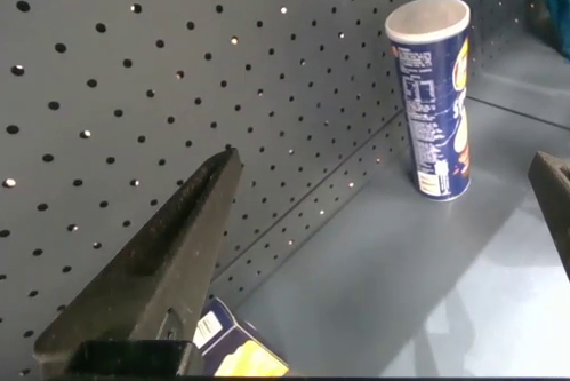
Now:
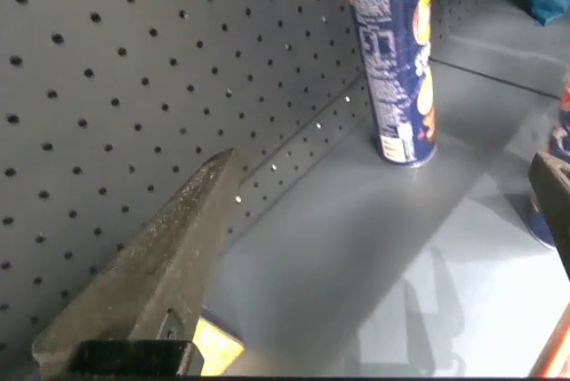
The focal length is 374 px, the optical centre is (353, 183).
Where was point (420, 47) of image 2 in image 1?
[458, 93]
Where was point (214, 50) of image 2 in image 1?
[271, 97]
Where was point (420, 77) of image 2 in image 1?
[457, 119]
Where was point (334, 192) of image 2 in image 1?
[371, 223]
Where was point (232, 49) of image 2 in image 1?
[285, 95]
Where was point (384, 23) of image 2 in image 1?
[425, 73]
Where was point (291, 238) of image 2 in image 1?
[332, 266]
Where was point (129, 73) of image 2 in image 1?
[201, 119]
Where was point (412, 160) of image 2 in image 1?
[447, 194]
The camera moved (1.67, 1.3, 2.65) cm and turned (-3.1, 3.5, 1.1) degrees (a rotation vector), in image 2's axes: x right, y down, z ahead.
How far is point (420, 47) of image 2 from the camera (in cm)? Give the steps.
Same point in image 1: (458, 93)
Lens distortion: small
Corrected for the turn = (458, 93) rotated by (3.1, -3.5, -1.1) degrees = (433, 71)
Disparity in y = 71 - 47 = 24 px
Pixels from centre = 71 - 183 = -112 px
Depth = (focal length * move down - pixels from centre * move ahead) / disparity = (374 * 1.3 - (-112) * 2.65) / 24 = (486.2 - (-296.8)) / 24 = 783 / 24 = 32.6 cm
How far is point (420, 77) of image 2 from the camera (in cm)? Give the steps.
Same point in image 1: (457, 119)
Lens distortion: small
Corrected for the turn = (457, 119) rotated by (3.1, -3.5, -1.1) degrees = (432, 97)
Disparity in y = 97 - 77 = 20 px
Pixels from centre = 97 - 183 = -86 px
Depth = (focal length * move down - pixels from centre * move ahead) / disparity = (374 * 1.3 - (-86) * 2.65) / 20 = (486.2 - (-227.9)) / 20 = 714.1 / 20 = 35.7 cm
